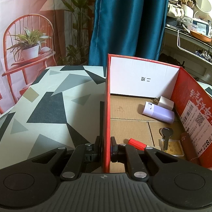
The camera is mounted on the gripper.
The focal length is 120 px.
**Question:** Depth estimate for the red box at x=204, y=114, please.
**Answer:** 208 millimeters or so.

**Question:** Depth estimate for the spot at pixel x=175, y=140, please.
**Answer:** 260 millimeters or so.

**Question:** Depth estimate for the spot at pixel x=197, y=50, please.
**Answer:** 595 millimeters or so.

**Question:** Depth estimate for the spot at pixel x=15, y=102, please.
**Answer:** 740 millimeters or so.

**Question:** Depth estimate for the spot at pixel x=96, y=86, please.
**Answer:** 417 millimeters or so.

